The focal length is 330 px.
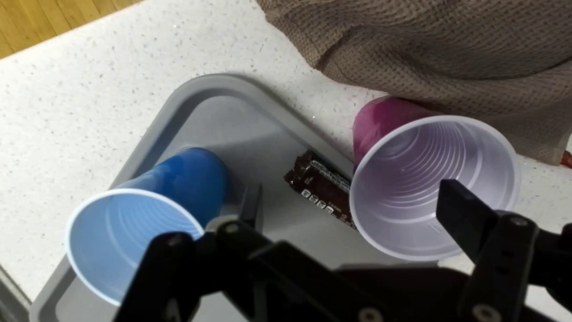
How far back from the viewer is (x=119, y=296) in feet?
0.73

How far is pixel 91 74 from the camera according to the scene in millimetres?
282

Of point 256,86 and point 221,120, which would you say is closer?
point 256,86

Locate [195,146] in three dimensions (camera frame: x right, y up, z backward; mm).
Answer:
(-87, 10, -302)

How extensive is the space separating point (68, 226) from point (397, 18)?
236 millimetres

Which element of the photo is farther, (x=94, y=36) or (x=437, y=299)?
(x=94, y=36)

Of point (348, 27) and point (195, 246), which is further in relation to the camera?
point (348, 27)

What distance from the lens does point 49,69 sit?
281mm

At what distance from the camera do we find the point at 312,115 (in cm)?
28.9

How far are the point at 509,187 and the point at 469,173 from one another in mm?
33

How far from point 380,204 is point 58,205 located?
321 millimetres

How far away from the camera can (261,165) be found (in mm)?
307

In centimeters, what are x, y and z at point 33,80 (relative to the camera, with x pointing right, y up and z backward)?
(-22.4, 6.7, -28.6)

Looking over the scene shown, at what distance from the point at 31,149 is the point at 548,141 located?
47.1 cm

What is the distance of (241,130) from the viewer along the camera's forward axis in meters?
0.29

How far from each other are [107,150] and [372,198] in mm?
248

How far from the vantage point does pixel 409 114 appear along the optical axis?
202 mm

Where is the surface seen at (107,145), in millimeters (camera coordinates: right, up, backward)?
(-171, 12, -308)

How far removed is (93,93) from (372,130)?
0.24 meters

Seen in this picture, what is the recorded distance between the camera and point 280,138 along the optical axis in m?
0.30

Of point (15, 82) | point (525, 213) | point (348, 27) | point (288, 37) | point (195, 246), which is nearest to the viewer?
point (195, 246)

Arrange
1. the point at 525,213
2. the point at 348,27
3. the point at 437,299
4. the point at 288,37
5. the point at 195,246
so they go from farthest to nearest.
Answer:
the point at 525,213 → the point at 288,37 → the point at 348,27 → the point at 195,246 → the point at 437,299

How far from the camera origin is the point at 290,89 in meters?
0.28
